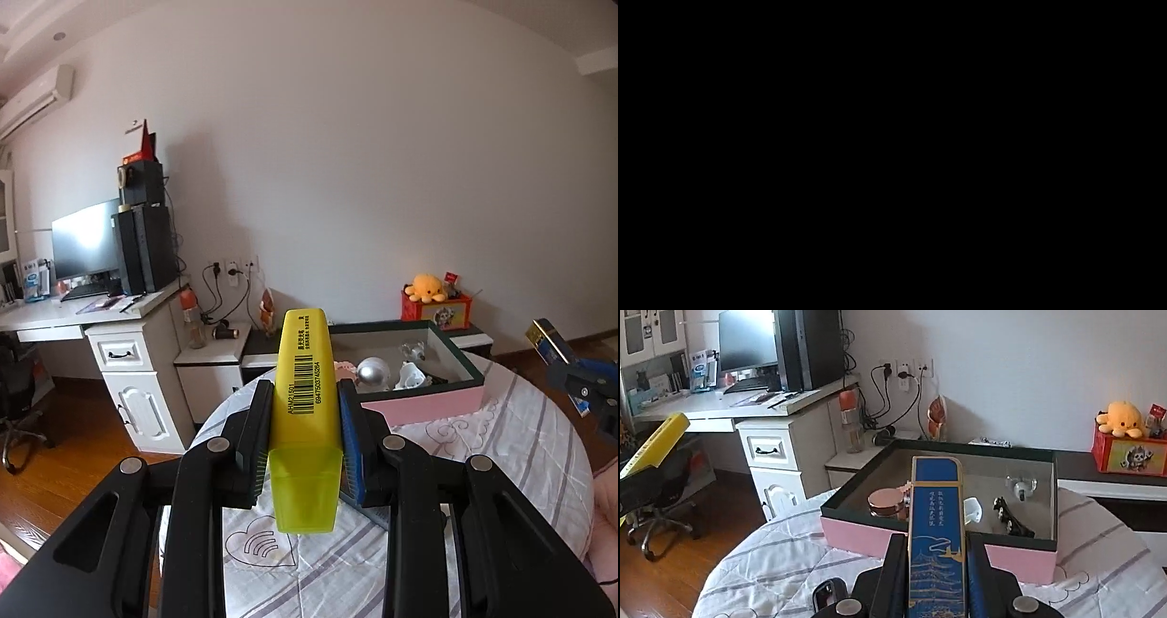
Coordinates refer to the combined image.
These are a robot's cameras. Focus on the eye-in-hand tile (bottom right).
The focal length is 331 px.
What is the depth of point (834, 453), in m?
1.36
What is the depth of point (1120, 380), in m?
1.20
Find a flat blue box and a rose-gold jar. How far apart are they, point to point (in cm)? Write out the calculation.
Flat blue box: pixel (938, 556), depth ≈ 10.4 cm
Rose-gold jar: pixel (888, 503), depth ≈ 39.3 cm
Difference across the image ≈ 5.9 cm
Depth difference = 39.3 − 10.4 = 28.9 cm
Straight-line distance = √(difference across the image² + depth difference²) = √(5.9² + 28.9²) = 29.5 cm
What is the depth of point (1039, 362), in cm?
127.4
